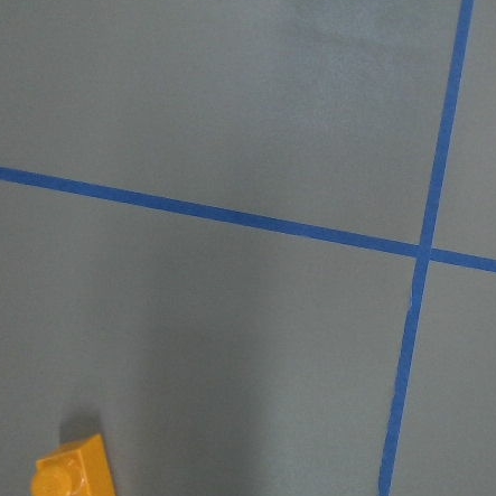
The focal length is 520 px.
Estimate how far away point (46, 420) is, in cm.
38.8
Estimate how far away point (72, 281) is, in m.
0.40
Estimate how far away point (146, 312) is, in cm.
39.5
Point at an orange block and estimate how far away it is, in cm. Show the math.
Position in the image: (73, 485)
Endpoints: (32, 494), (112, 475)
Apparent span = sqrt((112 - 32)^2 + (494 - 475)^2) = 82 px
Physical span ≈ 5.8 cm
Depth = focal length * physical span / apparent span = 520 * 5.8 / 82 = 36.8 cm
